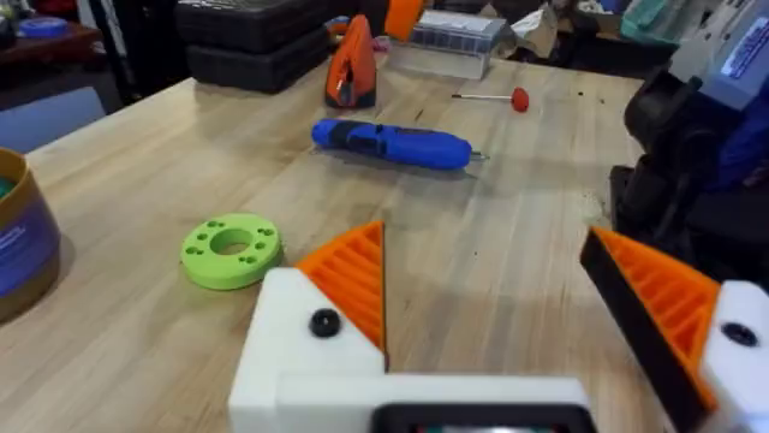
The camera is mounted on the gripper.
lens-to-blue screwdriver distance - 52.6 cm.
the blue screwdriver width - 4.1 cm.
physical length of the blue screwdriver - 23.0 cm.
